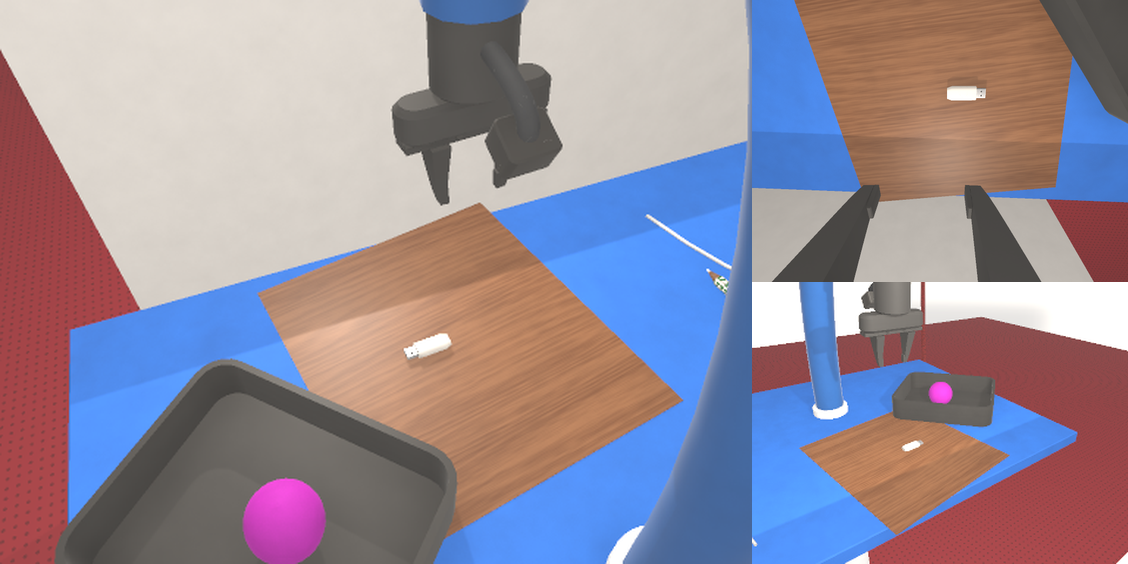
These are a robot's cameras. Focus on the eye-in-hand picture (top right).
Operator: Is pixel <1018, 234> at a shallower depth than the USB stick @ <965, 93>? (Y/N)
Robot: N.
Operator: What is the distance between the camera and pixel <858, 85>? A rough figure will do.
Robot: 29cm.
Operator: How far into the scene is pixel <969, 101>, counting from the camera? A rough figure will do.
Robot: 30cm.
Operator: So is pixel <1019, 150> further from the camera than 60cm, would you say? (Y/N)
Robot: N.
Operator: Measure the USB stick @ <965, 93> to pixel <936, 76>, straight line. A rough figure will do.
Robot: 4cm.
